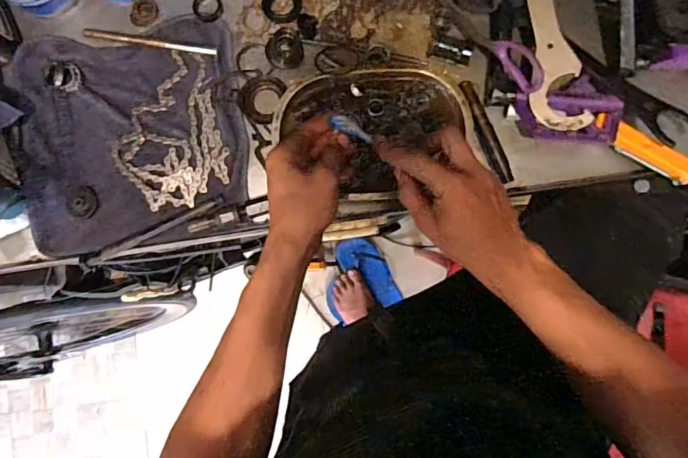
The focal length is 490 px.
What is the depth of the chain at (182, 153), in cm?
59.5
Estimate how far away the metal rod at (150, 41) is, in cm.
61.7
